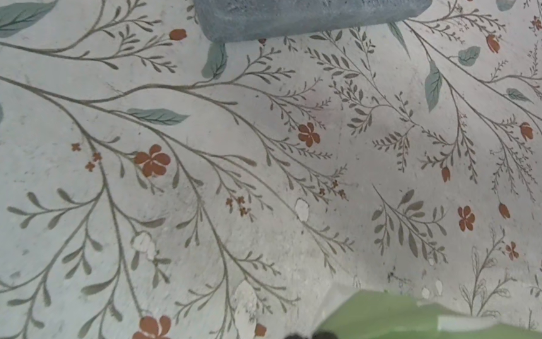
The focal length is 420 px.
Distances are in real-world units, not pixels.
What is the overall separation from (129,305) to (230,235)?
0.176 ft

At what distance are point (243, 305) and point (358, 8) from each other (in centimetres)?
17.3

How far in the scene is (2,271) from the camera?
197 mm

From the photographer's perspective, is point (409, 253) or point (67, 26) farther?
point (409, 253)

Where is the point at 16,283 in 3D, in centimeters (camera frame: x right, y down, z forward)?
(-10.5, 4.3, 19.8)

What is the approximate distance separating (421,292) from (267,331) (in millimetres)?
101

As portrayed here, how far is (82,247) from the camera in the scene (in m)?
0.21

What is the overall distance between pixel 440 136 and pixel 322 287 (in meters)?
0.13

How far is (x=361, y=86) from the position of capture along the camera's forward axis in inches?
10.99

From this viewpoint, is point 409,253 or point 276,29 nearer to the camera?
point 276,29

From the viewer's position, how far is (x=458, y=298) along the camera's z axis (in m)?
0.27

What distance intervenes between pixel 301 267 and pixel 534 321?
179mm

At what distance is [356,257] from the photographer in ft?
0.83

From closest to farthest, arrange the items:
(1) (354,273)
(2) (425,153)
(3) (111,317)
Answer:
(3) (111,317) < (1) (354,273) < (2) (425,153)

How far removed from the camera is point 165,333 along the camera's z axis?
0.21m

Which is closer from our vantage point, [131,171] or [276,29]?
[131,171]

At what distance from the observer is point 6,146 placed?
0.21 meters

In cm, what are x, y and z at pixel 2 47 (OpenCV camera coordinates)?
(-12.6, -5.6, 21.4)

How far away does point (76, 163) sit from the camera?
0.702 ft

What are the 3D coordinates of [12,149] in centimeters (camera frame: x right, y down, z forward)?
(-11.5, -1.0, 20.7)

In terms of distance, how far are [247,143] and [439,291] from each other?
150 millimetres

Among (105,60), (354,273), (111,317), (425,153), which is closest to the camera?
(111,317)

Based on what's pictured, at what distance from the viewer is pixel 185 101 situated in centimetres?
23.7
